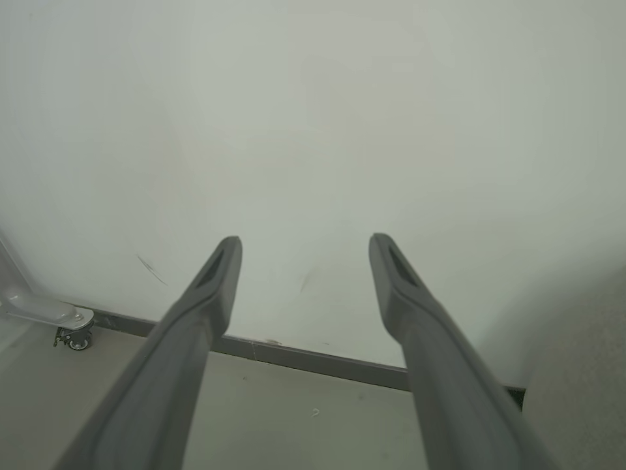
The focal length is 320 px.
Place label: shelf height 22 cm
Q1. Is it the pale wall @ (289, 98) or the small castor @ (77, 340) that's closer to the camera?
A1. the pale wall

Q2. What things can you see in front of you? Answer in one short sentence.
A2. I can see a pale wall with a few scuffs, a dark grey baseboard, a grey floor, part of a light frame with a castor, a rounded grey surface and my two gripper fingers.

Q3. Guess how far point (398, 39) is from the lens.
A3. about 26.1 centimeters

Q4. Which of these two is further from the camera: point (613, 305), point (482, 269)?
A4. point (482, 269)

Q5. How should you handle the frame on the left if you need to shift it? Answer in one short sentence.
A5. Push it slowly and gently, since it may roll, and keep it from scraping the wall.

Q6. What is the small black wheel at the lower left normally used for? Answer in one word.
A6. Rolling

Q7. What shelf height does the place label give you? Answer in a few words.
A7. 22 cm

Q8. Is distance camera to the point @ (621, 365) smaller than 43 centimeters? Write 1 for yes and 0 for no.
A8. 1

